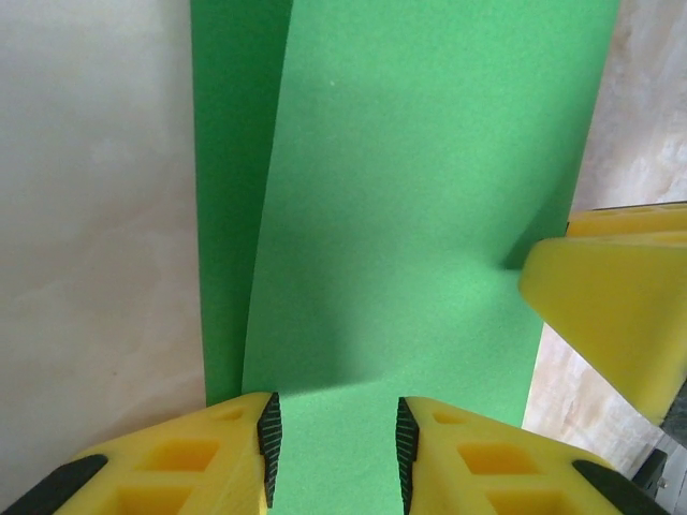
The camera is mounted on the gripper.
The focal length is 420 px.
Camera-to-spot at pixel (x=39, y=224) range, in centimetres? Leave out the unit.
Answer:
6.3
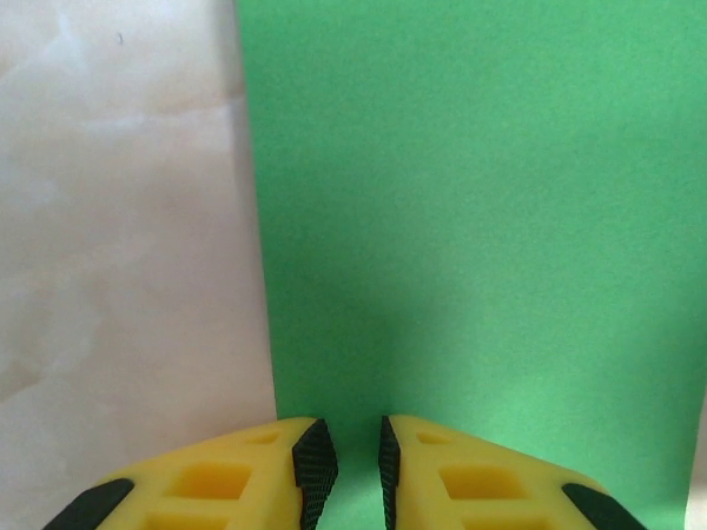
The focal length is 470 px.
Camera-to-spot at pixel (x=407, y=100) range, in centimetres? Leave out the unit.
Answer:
7.3
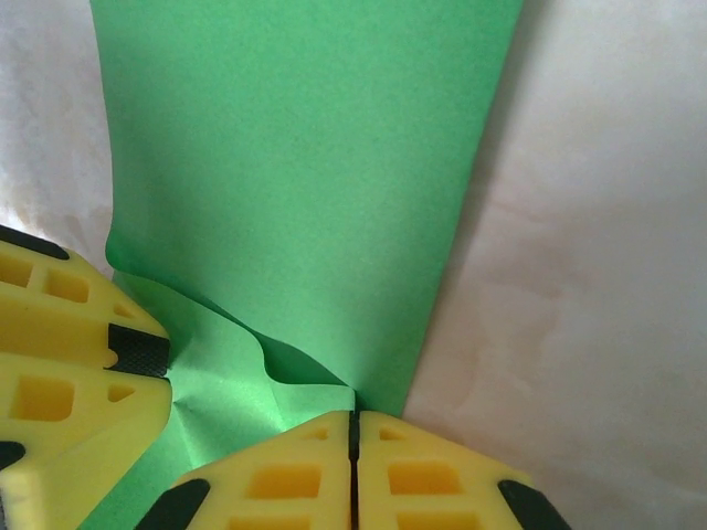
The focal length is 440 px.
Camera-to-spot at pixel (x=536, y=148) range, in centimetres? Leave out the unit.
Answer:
6.2
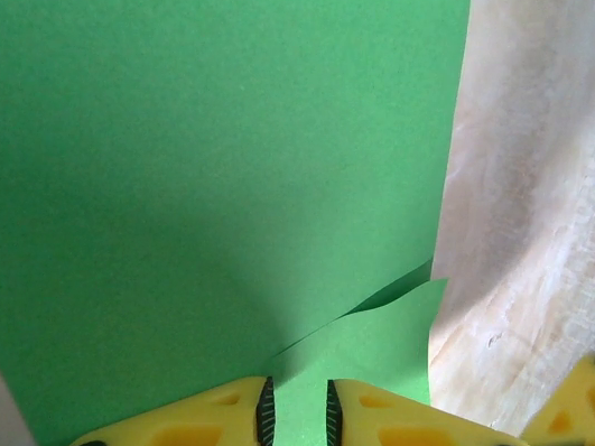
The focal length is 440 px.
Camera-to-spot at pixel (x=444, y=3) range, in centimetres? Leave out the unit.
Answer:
10.2
